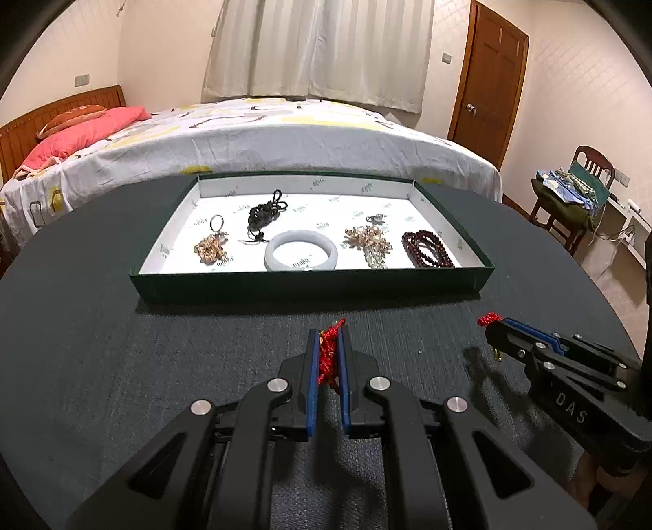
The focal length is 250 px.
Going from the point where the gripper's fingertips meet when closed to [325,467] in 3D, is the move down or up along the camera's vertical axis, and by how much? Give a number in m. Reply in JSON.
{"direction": "down", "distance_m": 0.072}

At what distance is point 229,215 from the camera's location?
0.933 feet

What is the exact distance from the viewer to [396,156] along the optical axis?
1.725 feet

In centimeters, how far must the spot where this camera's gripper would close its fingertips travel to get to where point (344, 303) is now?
7.2

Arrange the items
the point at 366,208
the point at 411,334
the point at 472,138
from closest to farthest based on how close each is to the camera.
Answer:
the point at 411,334 < the point at 366,208 < the point at 472,138

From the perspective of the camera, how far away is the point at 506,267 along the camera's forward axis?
0.277m

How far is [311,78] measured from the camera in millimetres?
1379

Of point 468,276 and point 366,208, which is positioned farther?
point 366,208

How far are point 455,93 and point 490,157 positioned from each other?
761 mm

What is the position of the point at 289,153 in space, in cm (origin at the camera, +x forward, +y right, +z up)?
(49.4, -8.4, 26.1)

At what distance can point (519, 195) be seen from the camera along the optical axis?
1930 millimetres

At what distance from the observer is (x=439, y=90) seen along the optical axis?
4.954ft

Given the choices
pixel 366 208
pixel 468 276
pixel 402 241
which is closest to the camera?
pixel 468 276

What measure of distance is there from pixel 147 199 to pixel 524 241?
0.680 meters

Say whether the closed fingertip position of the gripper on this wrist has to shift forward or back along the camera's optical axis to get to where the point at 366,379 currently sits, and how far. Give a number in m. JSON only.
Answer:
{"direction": "back", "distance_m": 0.050}

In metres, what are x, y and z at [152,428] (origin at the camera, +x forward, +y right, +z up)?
(0.103, -0.110, -0.096)

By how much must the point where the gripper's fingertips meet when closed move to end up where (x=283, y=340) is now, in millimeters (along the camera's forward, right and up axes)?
(40, -32, -12)

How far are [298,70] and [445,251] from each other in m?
1.765

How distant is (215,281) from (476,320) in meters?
0.224

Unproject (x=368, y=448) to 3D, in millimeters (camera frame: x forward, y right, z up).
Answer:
(118, 23, -102)

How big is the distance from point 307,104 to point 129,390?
1.417 metres

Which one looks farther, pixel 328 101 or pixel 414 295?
pixel 328 101

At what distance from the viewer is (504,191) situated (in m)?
2.097

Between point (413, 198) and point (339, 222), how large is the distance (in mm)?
145

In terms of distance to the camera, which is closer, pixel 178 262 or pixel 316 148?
pixel 178 262

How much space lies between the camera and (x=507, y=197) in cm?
208.5

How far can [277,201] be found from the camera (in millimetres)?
297
